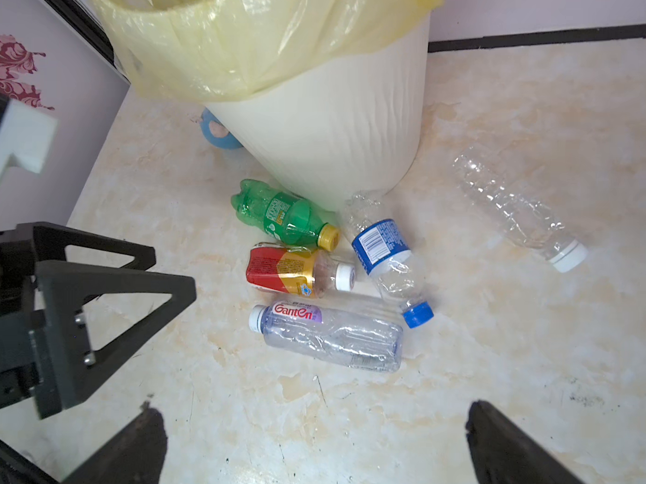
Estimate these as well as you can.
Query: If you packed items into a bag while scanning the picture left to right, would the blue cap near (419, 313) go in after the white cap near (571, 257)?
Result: no
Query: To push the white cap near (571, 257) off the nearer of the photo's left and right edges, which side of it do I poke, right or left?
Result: left
